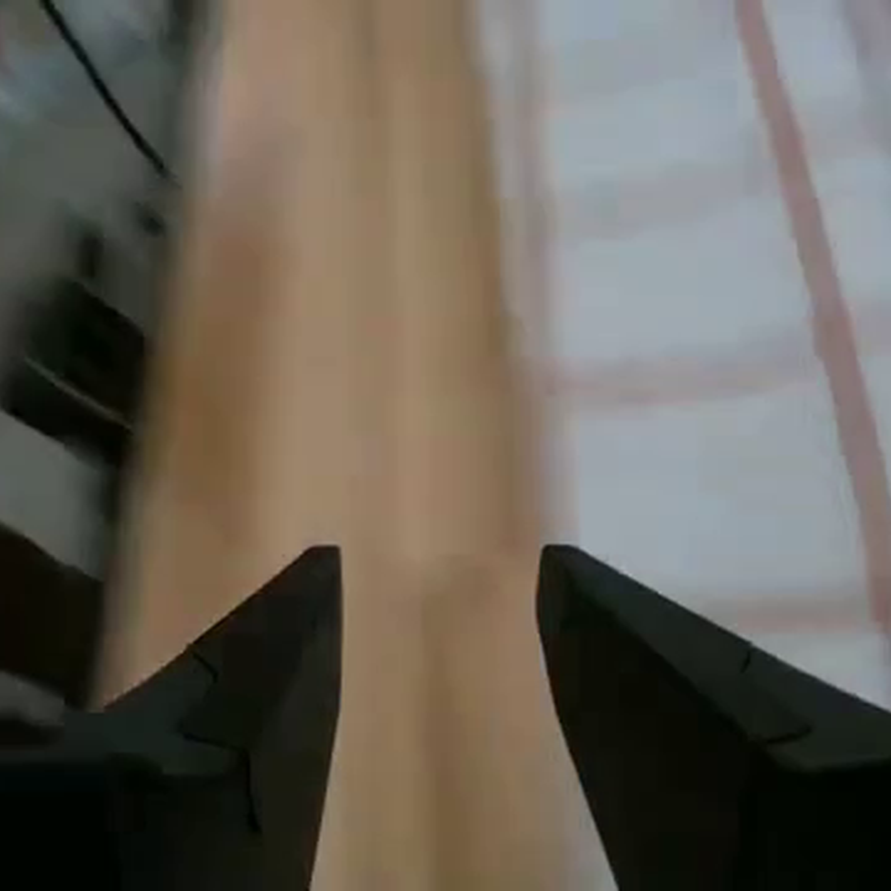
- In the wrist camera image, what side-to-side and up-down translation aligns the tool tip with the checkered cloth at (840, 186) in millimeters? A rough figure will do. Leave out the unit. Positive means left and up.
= (-110, 47)
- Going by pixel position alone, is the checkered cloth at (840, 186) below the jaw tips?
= no
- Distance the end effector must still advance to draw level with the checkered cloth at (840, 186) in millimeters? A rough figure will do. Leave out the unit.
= 124
